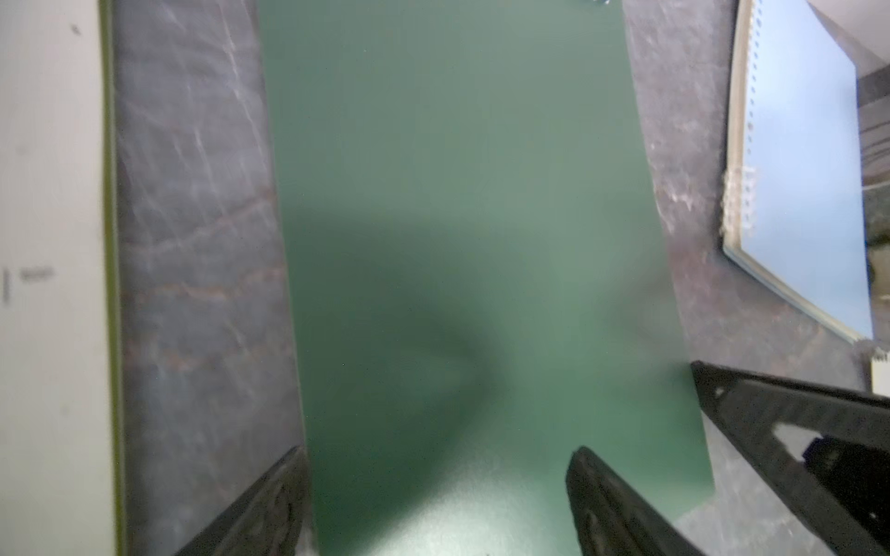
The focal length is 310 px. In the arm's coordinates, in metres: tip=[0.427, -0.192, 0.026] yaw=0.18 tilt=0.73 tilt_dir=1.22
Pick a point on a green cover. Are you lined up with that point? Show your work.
Green cover: pixel (489, 332)
Where the gripper would land if it went straight down: (422, 438)
Error right in the picture: about 0.029 m
Error up in the picture: about 0.034 m
Picture right, in the arm's axes = (cos(yaw), sin(yaw)) = (cos(0.18), sin(0.18)) = (0.984, 0.179)
Picture up, in the arm's axes = (-sin(yaw), cos(yaw)) = (-0.179, 0.984)
Move = error right * picture right + error up * picture up = 0.029 * (0.984, 0.179) + 0.034 * (-0.179, 0.984) = (0.022, 0.039) m
New position = tip + move = (0.427, -0.192) + (0.022, 0.039) = (0.449, -0.153) m
Length of the move = sqrt(0.022^2 + 0.039^2) = 0.045 m
Lined up (within 0.02 m)? 0.045 >= 0.02, so no
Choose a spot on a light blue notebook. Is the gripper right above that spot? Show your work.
Light blue notebook: pixel (792, 195)
Where the gripper would land if it went straight down: (422, 438)
Error right in the picture: about 0.290 m
Error up in the picture: about 0.127 m
Picture right, in the arm's axes = (cos(yaw), sin(yaw)) = (cos(0.18), sin(0.18)) = (0.984, 0.179)
Picture up, in the arm's axes = (-sin(yaw), cos(yaw)) = (-0.179, 0.984)
Move = error right * picture right + error up * picture up = 0.290 * (0.984, 0.179) + 0.127 * (-0.179, 0.984) = (0.263, 0.177) m
New position = tip + move = (0.427, -0.192) + (0.263, 0.177) = (0.690, -0.015) m
Length of the move = sqrt(0.263^2 + 0.177^2) = 0.317 m
Lined up (within 0.02 m)? 0.317 >= 0.02, so no
